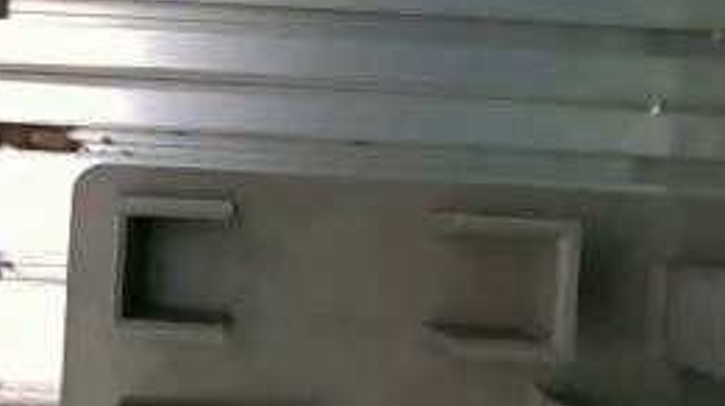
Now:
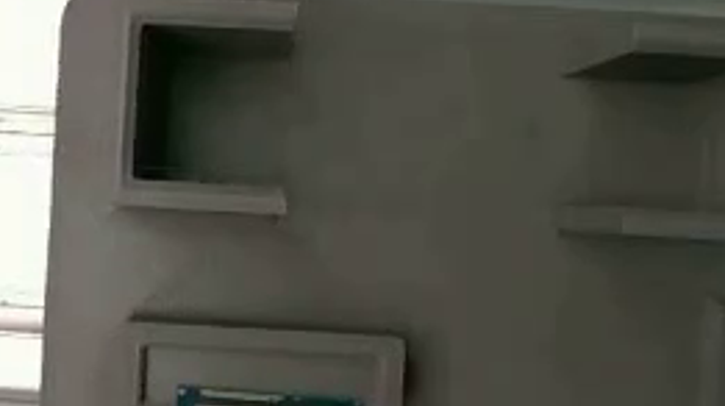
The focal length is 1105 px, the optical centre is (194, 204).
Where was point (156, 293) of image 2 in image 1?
[140, 386]
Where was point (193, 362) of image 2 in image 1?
out of view
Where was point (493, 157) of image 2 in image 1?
[379, 289]
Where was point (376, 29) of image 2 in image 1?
[295, 197]
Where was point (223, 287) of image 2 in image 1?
[187, 382]
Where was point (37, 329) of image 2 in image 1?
out of view
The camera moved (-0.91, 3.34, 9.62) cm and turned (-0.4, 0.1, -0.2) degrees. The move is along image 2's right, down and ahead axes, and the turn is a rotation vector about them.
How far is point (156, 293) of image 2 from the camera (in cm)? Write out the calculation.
Same point in image 1: (140, 386)
Lens distortion: small
With the camera's turn undone = (140, 386) rotated by (0.4, -0.1, 0.2) degrees = (138, 378)
Parallax in y = 378 - 293 = 85 px
Pixels from centre = 378 - 204 = 174 px
Depth = (focal length * move down - pixels from centre * move ahead) / parallax = (1105 * 3.34 - 174 * 9.62) / 85 = (3690.7 - 1673.88) / 85 = 2016.82 / 85 = 23.7 cm
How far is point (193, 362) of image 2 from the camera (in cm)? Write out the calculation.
Same point in image 1: out of view, so can't triangulate
Depth by eye ~ 22.7 cm
